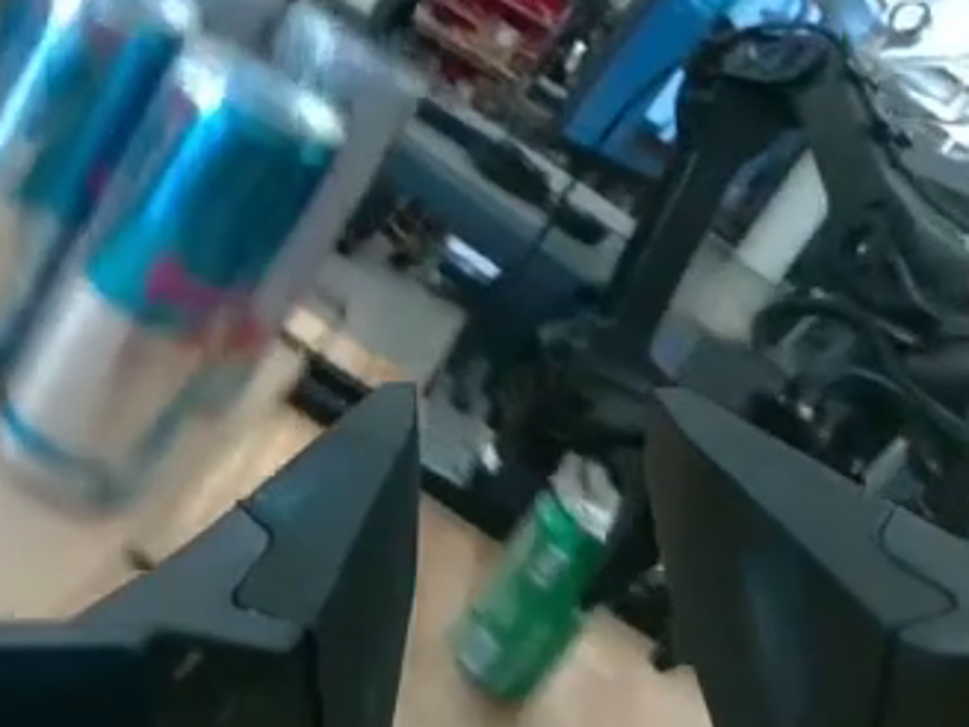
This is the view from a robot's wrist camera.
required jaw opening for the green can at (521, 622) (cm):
5.6
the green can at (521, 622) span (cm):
12.9
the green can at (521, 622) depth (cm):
54.1
